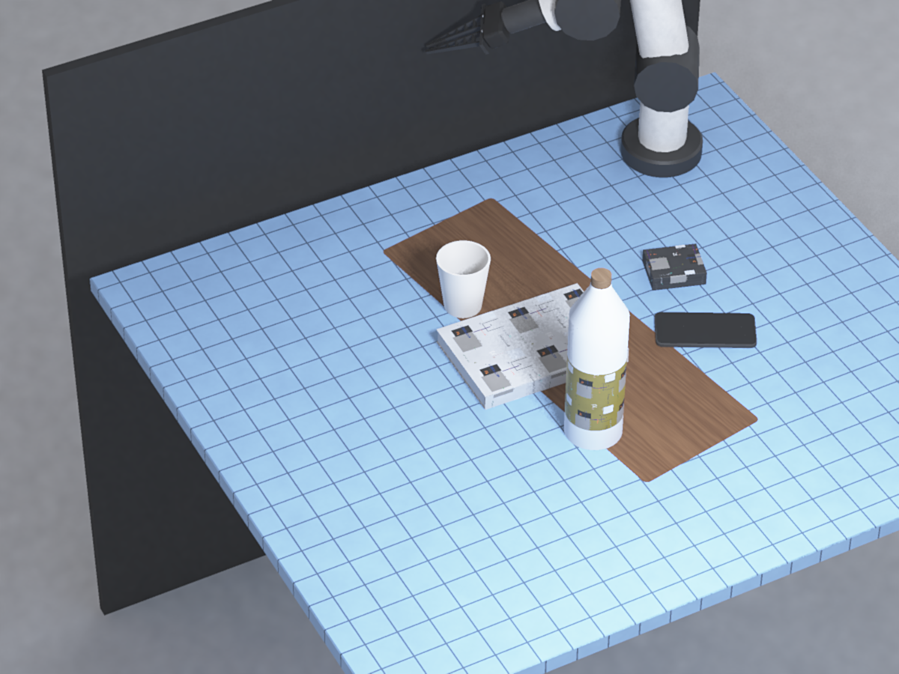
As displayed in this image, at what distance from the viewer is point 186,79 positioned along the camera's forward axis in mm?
4690

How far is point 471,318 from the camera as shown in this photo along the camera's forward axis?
4638 mm

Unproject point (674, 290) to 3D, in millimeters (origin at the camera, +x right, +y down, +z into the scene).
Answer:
(357, -74, 4731)

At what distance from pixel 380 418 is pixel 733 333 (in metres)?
0.576

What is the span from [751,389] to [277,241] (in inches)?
32.03

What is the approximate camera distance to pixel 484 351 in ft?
15.035

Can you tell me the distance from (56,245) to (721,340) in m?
1.944

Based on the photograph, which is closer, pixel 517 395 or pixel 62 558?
pixel 517 395

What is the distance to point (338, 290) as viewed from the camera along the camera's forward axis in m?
4.726

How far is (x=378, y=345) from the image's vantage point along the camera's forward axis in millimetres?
4632

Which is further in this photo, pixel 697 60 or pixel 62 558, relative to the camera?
pixel 62 558

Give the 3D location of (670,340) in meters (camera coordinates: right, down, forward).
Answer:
(0.343, 0.005, 4.632)

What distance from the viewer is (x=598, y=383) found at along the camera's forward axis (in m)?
4.370

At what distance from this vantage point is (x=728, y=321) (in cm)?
466.4

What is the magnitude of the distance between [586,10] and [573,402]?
0.681 m

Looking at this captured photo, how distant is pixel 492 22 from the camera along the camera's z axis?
4.808 m

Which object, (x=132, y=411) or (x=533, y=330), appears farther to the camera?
(x=132, y=411)

